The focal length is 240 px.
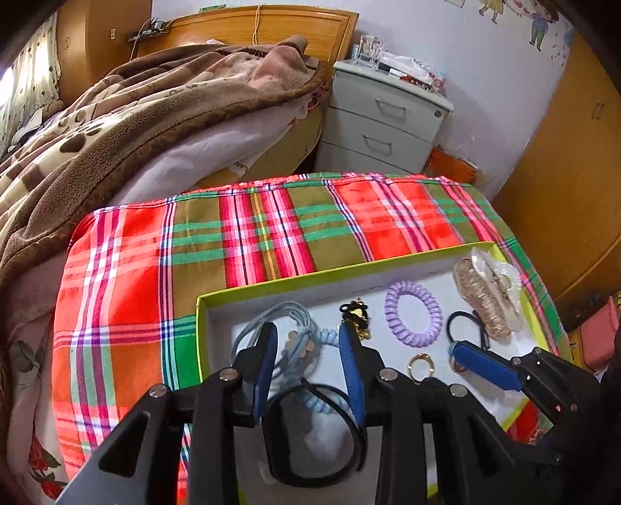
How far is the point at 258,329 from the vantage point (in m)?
0.145

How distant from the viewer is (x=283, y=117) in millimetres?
480

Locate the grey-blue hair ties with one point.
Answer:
(299, 342)

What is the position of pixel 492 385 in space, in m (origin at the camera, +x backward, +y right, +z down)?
(-0.140, 0.160, 0.102)

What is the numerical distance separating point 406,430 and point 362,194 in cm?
22.5

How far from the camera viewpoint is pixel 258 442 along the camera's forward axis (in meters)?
0.107

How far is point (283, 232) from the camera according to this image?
0.632 feet

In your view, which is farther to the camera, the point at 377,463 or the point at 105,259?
the point at 105,259

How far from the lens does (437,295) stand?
184 mm

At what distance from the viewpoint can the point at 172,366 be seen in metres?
0.123

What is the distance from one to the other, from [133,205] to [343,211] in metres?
0.203

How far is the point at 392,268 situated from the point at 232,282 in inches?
4.53

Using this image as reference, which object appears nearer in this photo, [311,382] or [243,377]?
[243,377]

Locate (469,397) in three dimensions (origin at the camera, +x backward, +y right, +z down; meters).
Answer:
(-0.060, 0.057, 0.045)

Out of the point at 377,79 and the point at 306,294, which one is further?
the point at 377,79

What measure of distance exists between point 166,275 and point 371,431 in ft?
0.572

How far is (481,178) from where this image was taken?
0.913 meters

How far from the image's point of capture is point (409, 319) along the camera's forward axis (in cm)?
16.7
